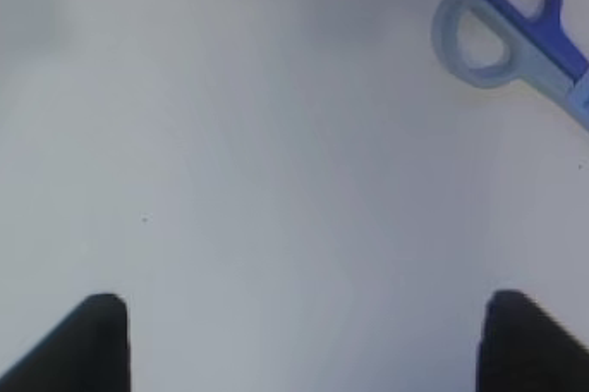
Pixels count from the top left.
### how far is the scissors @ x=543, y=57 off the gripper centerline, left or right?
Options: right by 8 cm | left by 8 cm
right by 8 cm

